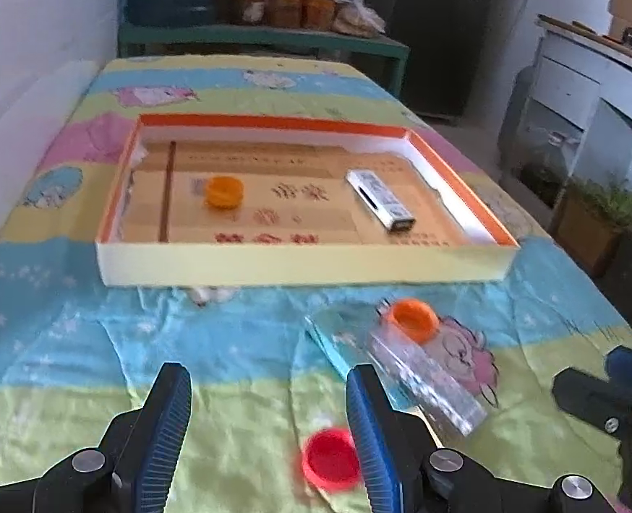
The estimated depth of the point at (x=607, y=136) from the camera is 128.2 cm.
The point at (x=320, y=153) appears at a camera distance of 46.9 cm.
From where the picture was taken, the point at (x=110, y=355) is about 22.1 cm away.
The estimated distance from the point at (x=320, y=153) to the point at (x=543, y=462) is 36.5 cm.
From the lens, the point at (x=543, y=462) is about 20.9 cm away.
